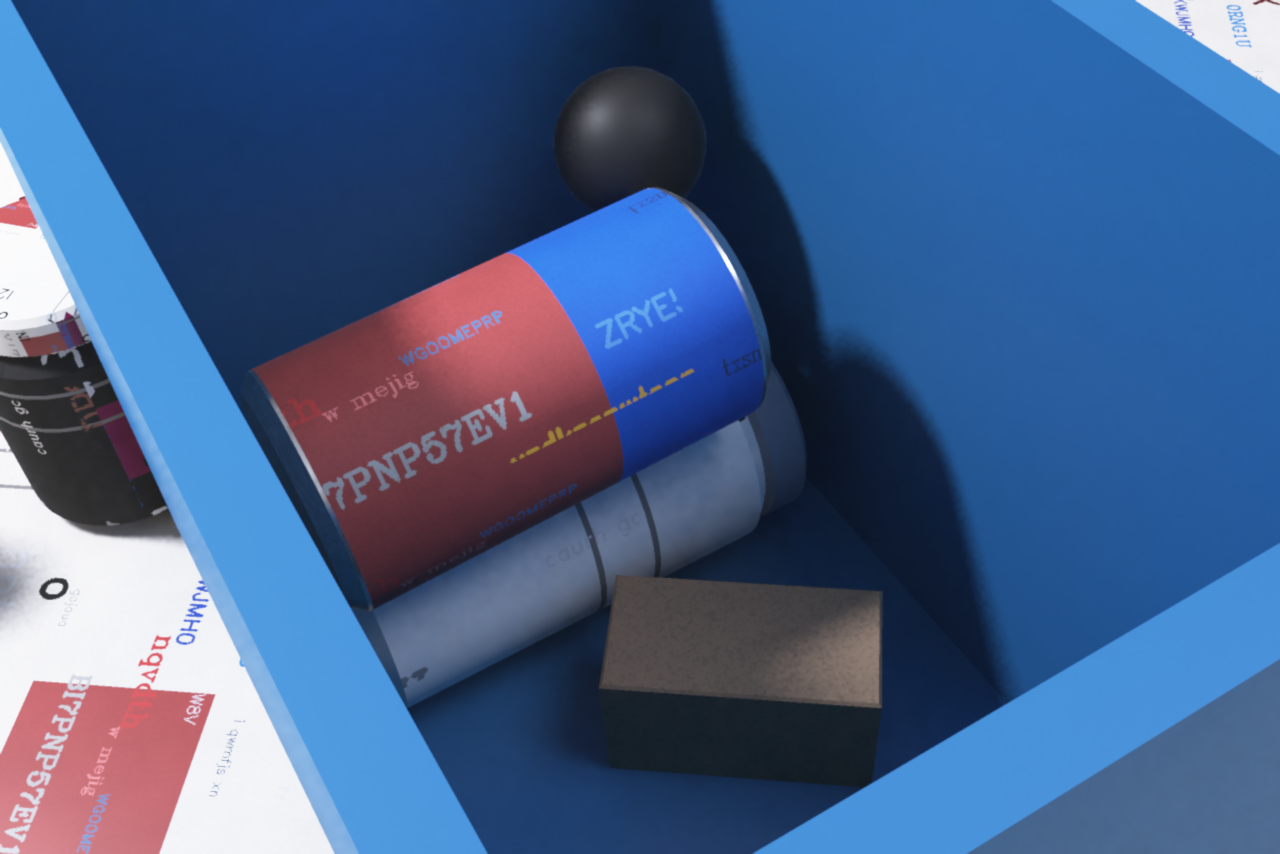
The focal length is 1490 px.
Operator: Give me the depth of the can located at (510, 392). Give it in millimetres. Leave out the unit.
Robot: 349
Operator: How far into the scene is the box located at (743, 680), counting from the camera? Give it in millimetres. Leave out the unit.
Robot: 392
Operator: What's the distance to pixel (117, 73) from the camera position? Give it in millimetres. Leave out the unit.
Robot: 369
